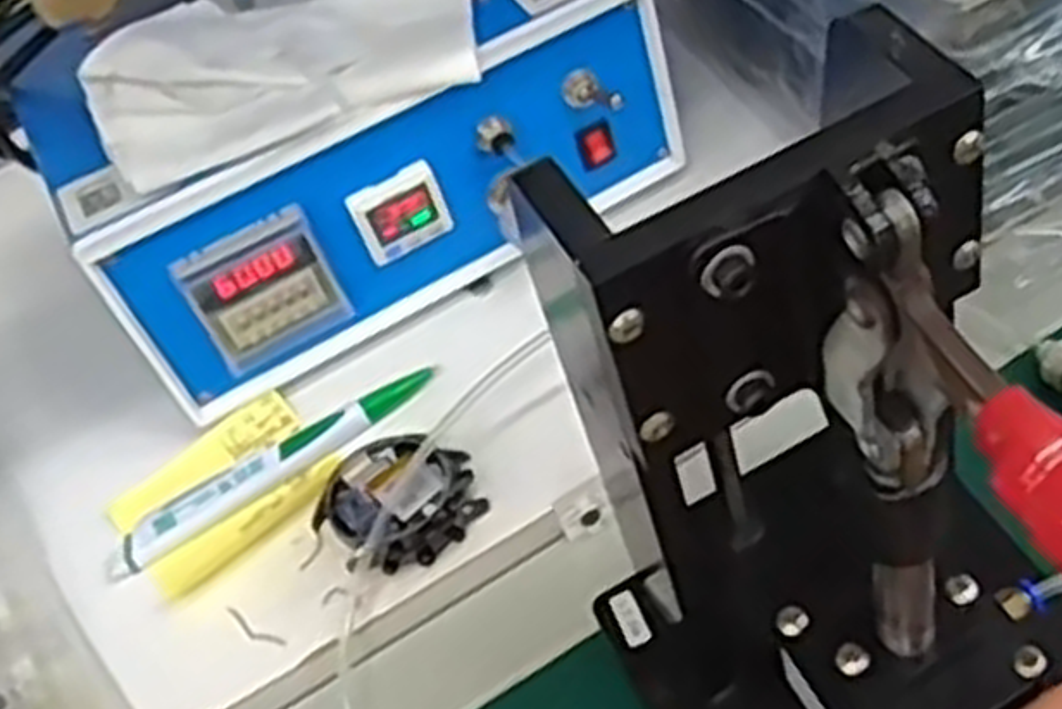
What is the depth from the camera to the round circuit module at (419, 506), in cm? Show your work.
Opposite edges: (342, 462), (462, 540)
True span parallel to the image plane ≈ 5.2 cm
Span in pixels = sqrt((462 - 342)^2 + (540 - 462)^2) = 143 px
Focal length ≈ 1290 px
Distance from the camera = focal length * true span / span in pixels = 1290 * 5.2 / 143 = 46.9 cm
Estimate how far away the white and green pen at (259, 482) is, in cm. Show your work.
Opposite edges: (161, 589), (429, 366)
True span parallel to the image plane ≈ 13.2 cm
Span in pixels = sqrt((429 - 161)^2 + (589 - 366)^2) = 349 px
Distance from the camera = focal length * true span / span in pixels = 1290 * 13.2 / 349 = 48.8 cm
